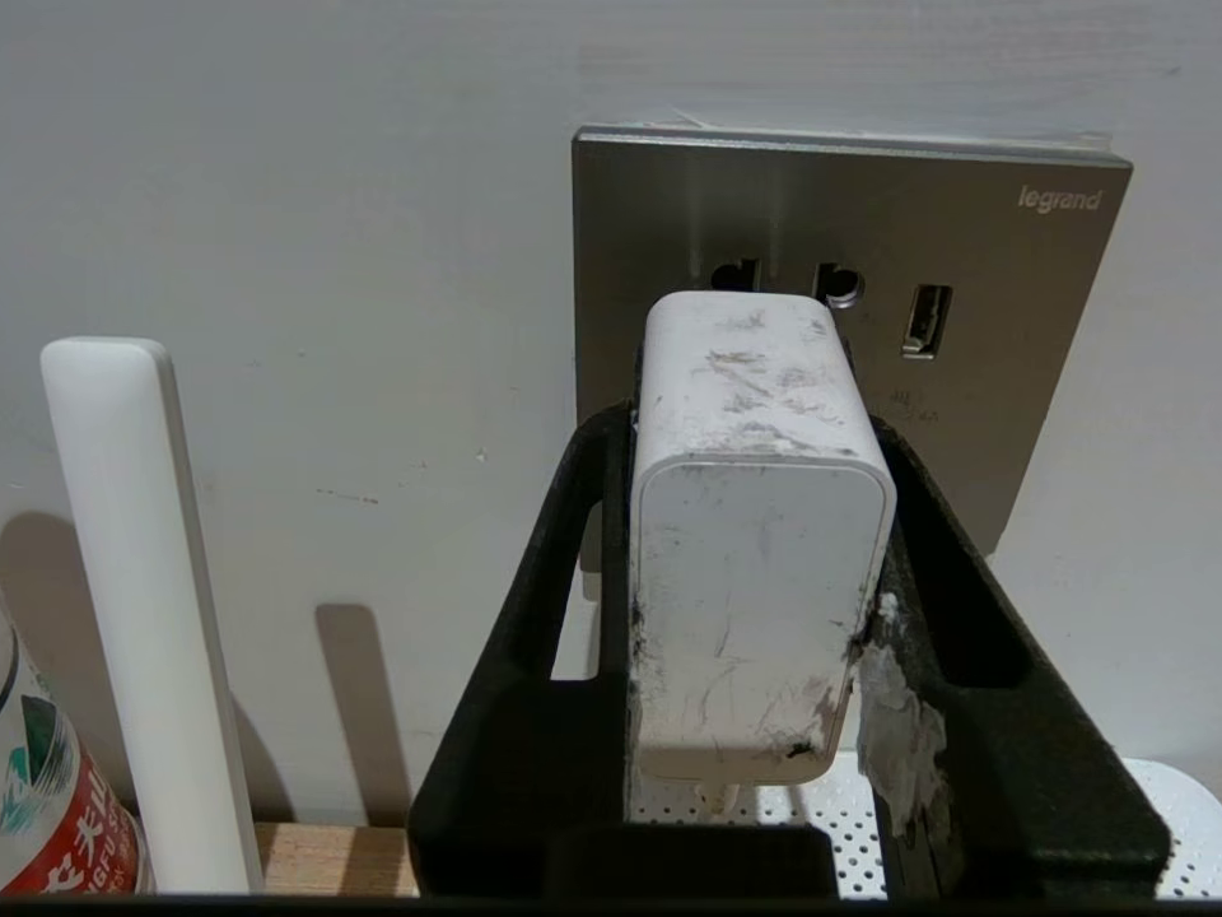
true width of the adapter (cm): 3.1
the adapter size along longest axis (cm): 7.3
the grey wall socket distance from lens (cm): 14.7
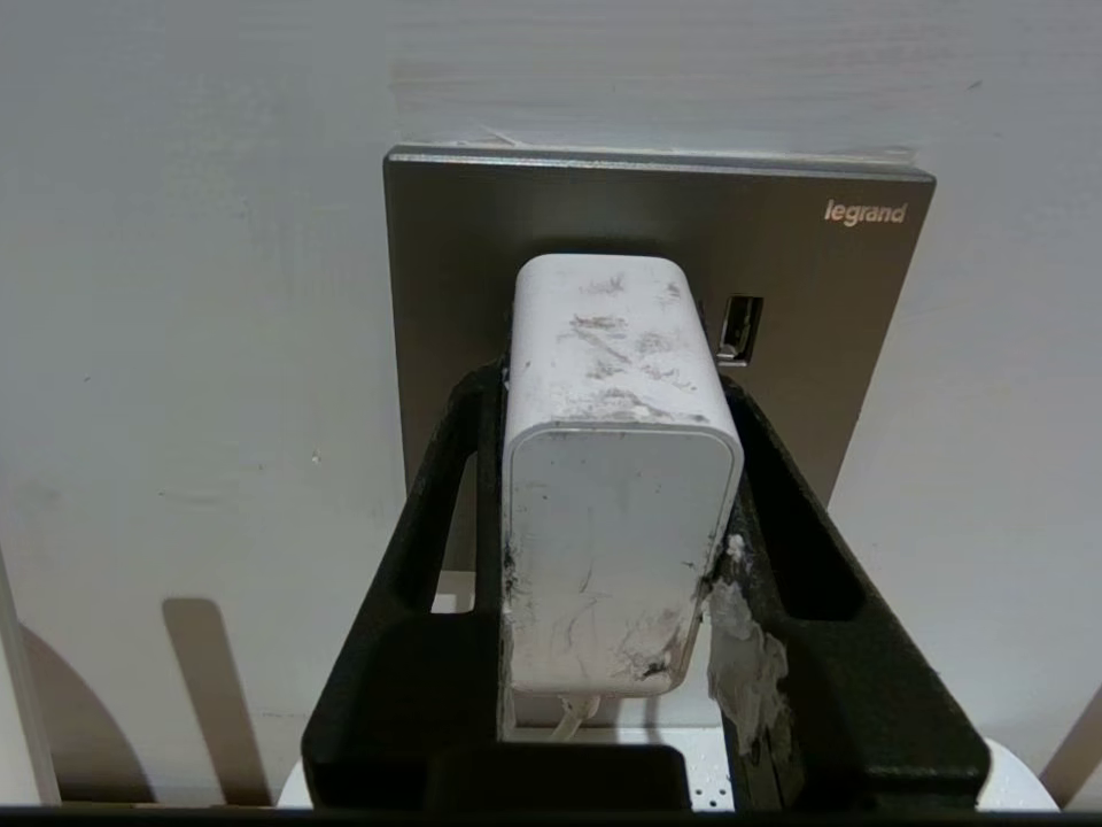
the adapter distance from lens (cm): 9.6
